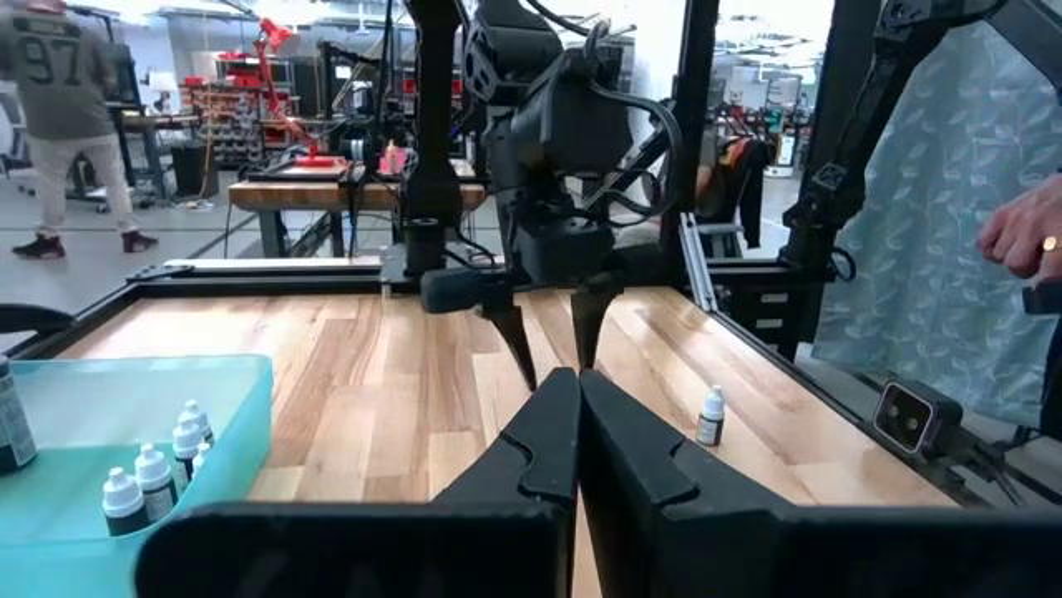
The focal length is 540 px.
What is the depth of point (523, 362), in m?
0.428
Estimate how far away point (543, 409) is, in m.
0.084
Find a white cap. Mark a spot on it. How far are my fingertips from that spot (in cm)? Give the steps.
Where the fingertips would meet: pixel (585, 398), depth ≈ 11.0 cm
White cap: pixel (123, 497), depth ≈ 31.2 cm
Forward = object depth − fingertip depth = 31.2 − 11.0 = 20.2 cm
Right of the fingertips ≈ -25.2 cm
Down from the fingertips ≈ 9.4 cm
Distance = √(forward² + right² + down²) = √(20.2² + (-25.2)² + 9.4²) = 33.6 cm
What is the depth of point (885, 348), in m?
1.821
